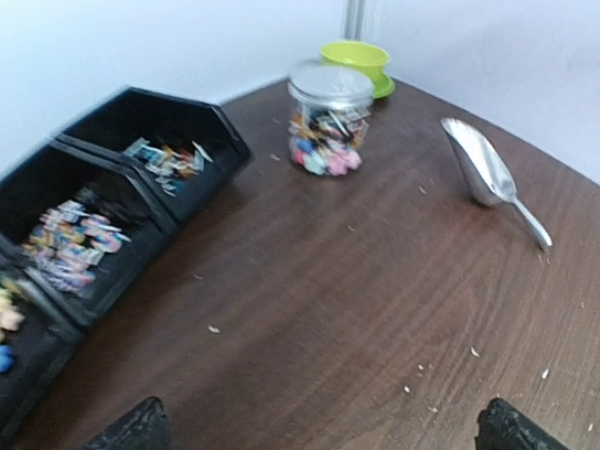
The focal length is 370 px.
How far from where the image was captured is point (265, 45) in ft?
1.828

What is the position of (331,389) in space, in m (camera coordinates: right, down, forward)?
(0.021, 0.116, 0.243)

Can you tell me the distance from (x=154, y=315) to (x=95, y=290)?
0.180 feet

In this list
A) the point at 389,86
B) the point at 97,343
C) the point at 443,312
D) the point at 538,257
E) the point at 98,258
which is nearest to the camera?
the point at 97,343

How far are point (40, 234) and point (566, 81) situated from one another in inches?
28.91

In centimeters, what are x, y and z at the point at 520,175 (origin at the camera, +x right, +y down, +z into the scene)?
(29.2, -6.7, 43.2)

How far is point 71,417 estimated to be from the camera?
213 mm

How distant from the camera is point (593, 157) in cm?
46.7

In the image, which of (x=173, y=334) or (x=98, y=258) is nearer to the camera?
(x=173, y=334)

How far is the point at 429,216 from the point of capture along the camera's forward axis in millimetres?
369

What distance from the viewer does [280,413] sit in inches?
9.07

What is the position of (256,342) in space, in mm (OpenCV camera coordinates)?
(-33, 88, 268)

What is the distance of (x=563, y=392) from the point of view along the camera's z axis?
22.9cm

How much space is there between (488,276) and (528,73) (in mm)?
398

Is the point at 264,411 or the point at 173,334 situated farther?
the point at 173,334

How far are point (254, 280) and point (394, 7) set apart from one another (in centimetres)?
58.5

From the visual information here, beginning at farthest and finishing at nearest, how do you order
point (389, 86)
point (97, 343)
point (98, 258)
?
1. point (389, 86)
2. point (98, 258)
3. point (97, 343)

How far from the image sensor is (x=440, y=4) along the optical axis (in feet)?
1.767

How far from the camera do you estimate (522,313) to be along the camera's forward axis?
0.937 feet

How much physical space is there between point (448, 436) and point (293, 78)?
1.143ft

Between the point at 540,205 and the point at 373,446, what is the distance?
35.1 centimetres

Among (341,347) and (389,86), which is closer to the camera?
(341,347)

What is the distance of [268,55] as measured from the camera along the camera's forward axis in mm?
575
